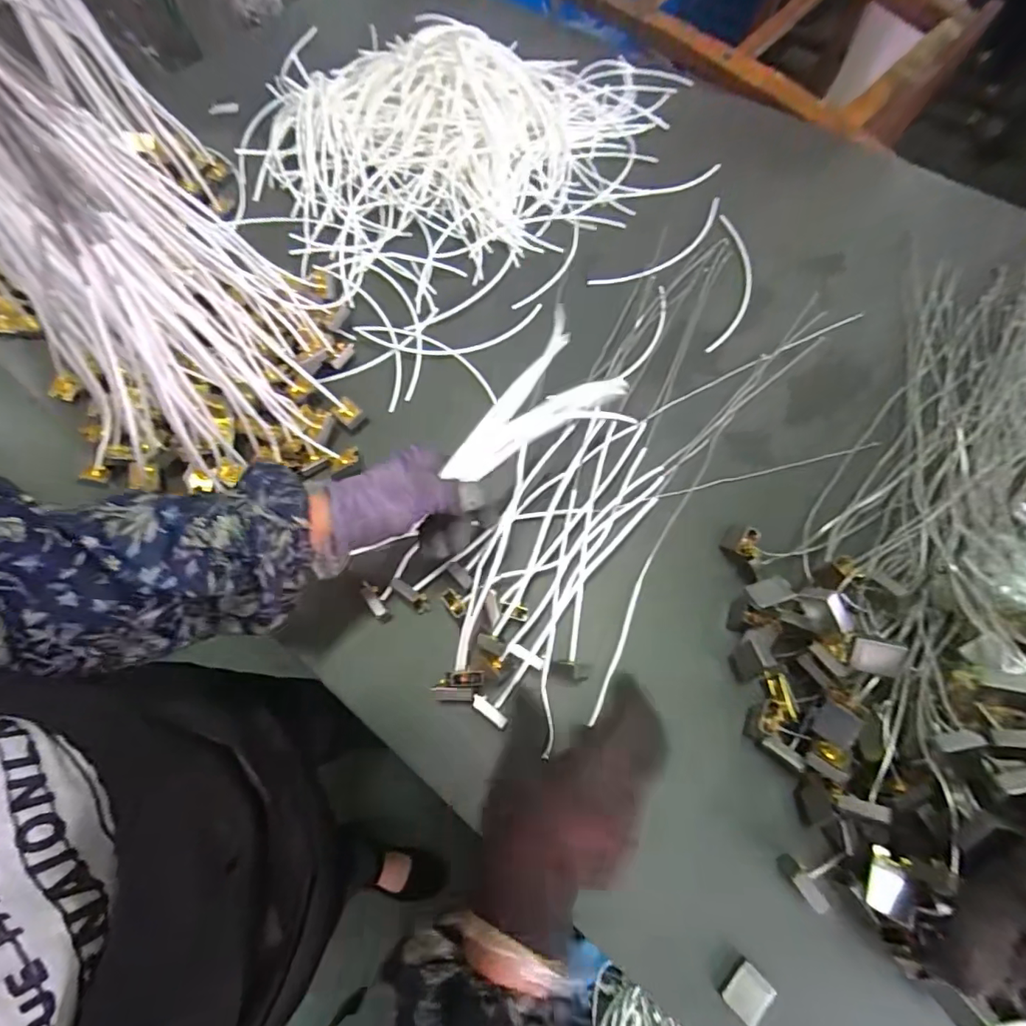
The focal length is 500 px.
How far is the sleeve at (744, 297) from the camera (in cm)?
63.4
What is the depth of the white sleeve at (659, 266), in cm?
65.6
